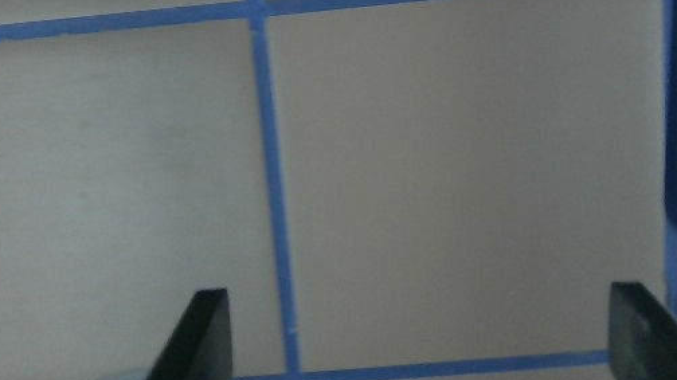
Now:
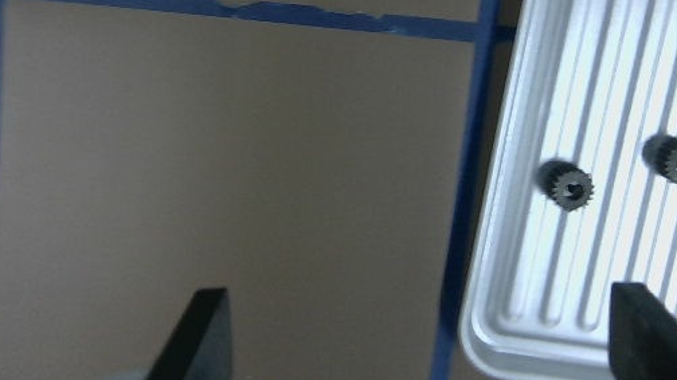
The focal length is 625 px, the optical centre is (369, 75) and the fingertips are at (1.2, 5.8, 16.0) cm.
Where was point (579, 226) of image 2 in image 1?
out of view
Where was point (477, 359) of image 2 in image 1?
out of view
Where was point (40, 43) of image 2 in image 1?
[299, 49]
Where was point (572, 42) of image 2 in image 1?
out of view
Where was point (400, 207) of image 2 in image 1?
[619, 130]
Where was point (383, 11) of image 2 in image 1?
out of view
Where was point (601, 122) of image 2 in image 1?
out of view
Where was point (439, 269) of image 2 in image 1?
[659, 175]
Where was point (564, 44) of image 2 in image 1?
out of view
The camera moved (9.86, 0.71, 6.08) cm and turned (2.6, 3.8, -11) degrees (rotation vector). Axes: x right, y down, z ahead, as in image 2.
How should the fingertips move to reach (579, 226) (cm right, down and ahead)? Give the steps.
Match in image 1: out of view, so can't triangulate
Depth: about 32.4 cm
Right of the camera = (x - centre x) * depth / focal length = (579 - 369) * 32.4 / 625 = 10.9 cm
Down from the camera = (y - centre y) * depth / focal length = (226 - 75) * 32.4 / 625 = 7.8 cm
Offset = (right, down, depth) - fingertips = (10.9, 7.8, 32.4) - (1.2, 5.8, 16.0) = (9.7, 2.0, 16.4) cm
Between the fingers? no
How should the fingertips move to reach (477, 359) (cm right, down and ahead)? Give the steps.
Match in image 1: out of view, so can't triangulate
Depth: about 32.0 cm
Right of the camera = (x - centre x) * depth / focal length = (477 - 369) * 32.0 / 625 = 5.5 cm
Down from the camera = (y - centre y) * depth / focal length = (359 - 75) * 32.0 / 625 = 14.5 cm
Offset = (right, down, depth) - fingertips = (5.5, 14.5, 32.0) - (1.2, 5.8, 16.0) = (4.3, 8.7, 16.0) cm
Between the fingers? no
